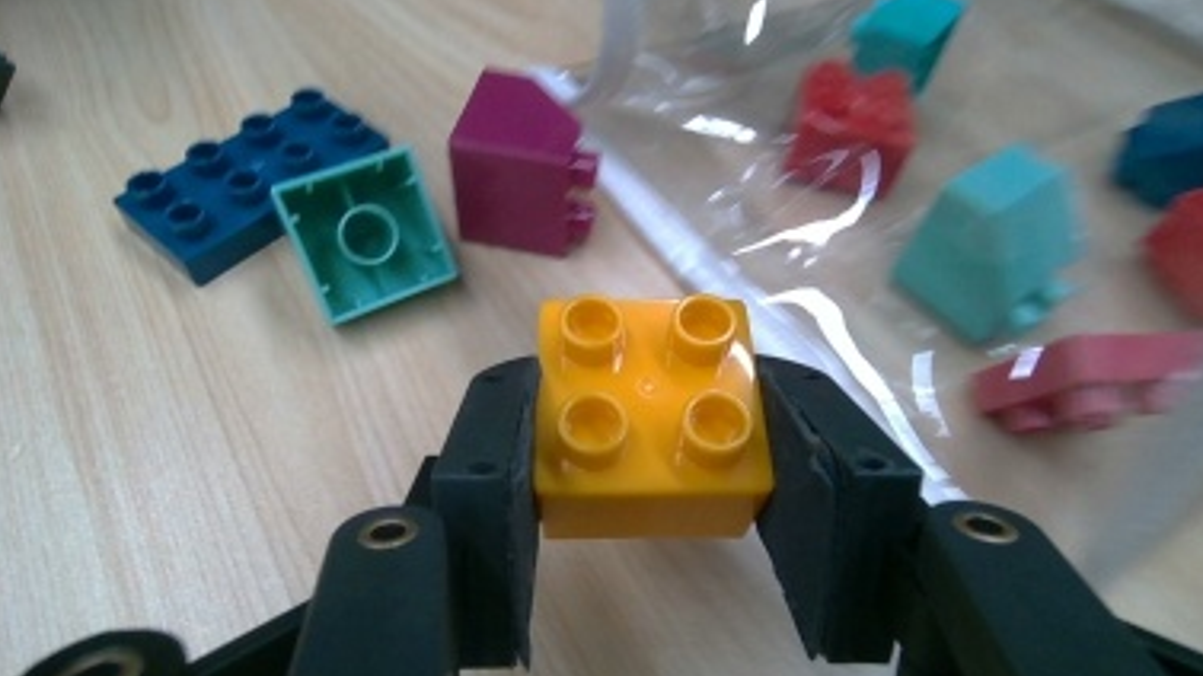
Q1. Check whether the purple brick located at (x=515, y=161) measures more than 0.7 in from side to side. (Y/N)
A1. Y

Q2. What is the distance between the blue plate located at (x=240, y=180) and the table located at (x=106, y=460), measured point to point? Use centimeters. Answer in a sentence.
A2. Taking depth into account, the blue plate located at (x=240, y=180) and the table located at (x=106, y=460) are 7.4 cm apart.

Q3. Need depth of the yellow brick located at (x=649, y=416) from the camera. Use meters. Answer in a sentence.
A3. In camera coordinates, the yellow brick located at (x=649, y=416) has a depth of 0.094 m.

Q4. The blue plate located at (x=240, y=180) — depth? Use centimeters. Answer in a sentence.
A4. From where the picture was taken, the blue plate located at (x=240, y=180) is about 17.3 cm away.

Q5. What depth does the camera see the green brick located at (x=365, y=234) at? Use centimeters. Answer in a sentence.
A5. The z-distance from the camera to the green brick located at (x=365, y=234) is 15.9 cm.

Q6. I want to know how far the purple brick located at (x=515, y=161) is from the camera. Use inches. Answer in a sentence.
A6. Looking through the camera, the purple brick located at (x=515, y=161) is about 6.3 in away.

